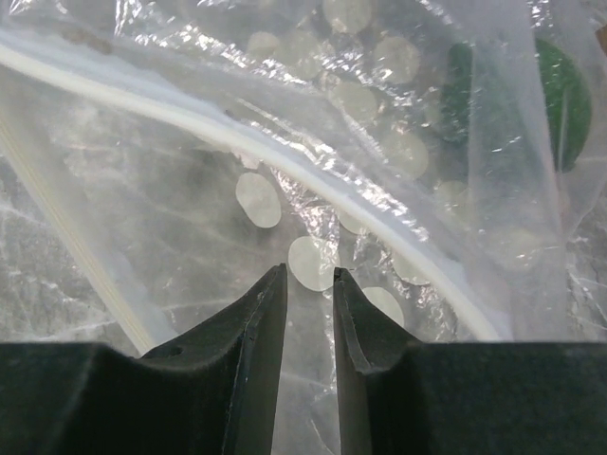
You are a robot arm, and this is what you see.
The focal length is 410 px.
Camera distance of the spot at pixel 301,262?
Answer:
Around 21.3 cm.
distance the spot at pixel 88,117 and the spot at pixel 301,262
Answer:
roughly 12.9 cm
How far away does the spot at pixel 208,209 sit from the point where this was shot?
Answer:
Maybe 21.0 cm.
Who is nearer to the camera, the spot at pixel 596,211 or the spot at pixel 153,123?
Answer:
Closer: the spot at pixel 153,123
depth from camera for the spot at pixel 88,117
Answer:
About 21.0 cm from the camera.
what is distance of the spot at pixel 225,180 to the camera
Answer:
Approximately 21.5 cm.
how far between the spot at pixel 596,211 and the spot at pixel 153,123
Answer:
They're about 27.1 cm apart.
